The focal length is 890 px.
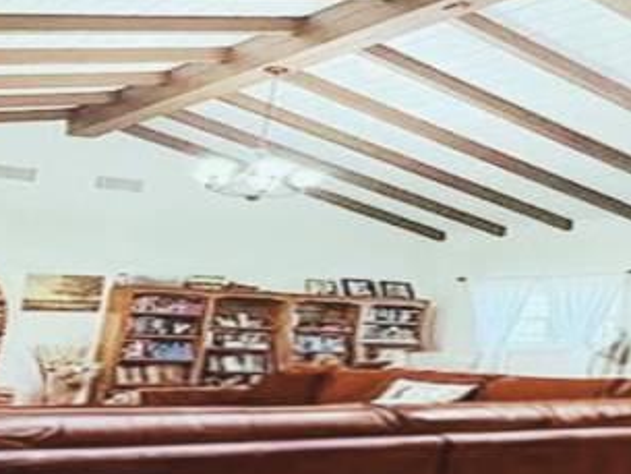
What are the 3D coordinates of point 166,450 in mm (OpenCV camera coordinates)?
(-358, 507, 2102)

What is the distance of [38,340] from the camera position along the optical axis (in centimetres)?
883

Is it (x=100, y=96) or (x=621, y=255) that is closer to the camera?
(x=100, y=96)

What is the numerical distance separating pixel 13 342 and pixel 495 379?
17.6 feet

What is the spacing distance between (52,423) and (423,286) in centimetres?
973

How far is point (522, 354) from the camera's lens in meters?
10.4

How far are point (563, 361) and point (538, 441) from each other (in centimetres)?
765

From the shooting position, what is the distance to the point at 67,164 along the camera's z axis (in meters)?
9.04

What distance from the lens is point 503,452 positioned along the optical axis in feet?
8.86

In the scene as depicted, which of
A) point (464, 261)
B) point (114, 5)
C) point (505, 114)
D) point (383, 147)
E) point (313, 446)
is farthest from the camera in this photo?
point (464, 261)

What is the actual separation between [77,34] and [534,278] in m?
6.66

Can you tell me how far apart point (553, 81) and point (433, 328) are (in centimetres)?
502

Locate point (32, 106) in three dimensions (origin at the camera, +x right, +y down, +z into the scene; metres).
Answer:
(-2.65, -1.22, 8.11)

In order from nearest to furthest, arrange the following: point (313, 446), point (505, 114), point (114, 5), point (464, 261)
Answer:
1. point (313, 446)
2. point (114, 5)
3. point (505, 114)
4. point (464, 261)

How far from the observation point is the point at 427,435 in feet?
8.55

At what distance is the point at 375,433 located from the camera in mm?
2515

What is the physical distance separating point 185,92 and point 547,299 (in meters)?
5.21

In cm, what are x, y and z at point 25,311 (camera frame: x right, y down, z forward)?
(-293, 75, 877)

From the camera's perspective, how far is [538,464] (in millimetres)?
2783

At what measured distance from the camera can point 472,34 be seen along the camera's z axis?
6.24 m

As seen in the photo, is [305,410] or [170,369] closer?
[305,410]

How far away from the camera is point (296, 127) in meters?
8.63
